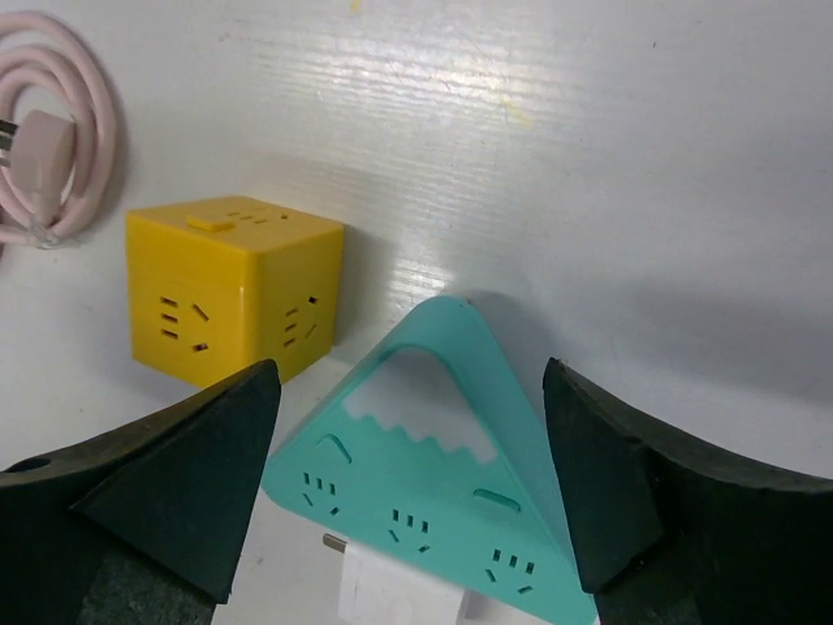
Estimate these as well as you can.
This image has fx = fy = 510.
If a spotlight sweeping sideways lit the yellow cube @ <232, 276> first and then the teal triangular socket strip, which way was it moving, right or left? right
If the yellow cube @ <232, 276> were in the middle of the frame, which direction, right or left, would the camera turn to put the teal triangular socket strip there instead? right
